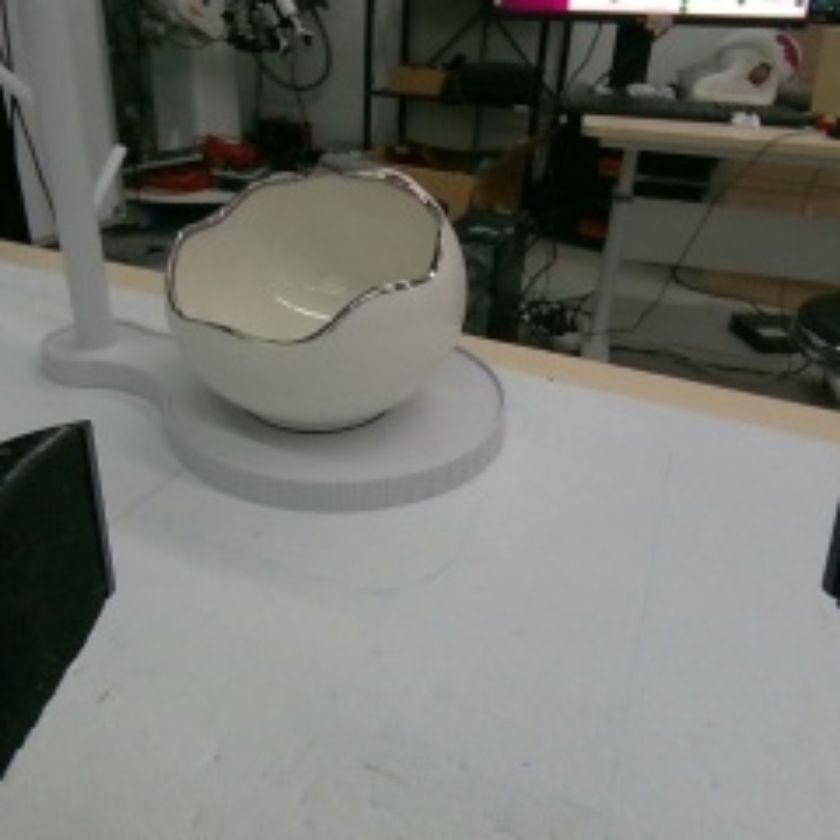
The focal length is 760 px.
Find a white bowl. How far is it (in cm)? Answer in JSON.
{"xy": [316, 278], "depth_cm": 38.8}
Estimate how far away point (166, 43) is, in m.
2.856
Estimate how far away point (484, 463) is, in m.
0.346
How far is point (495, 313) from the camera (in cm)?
182.1
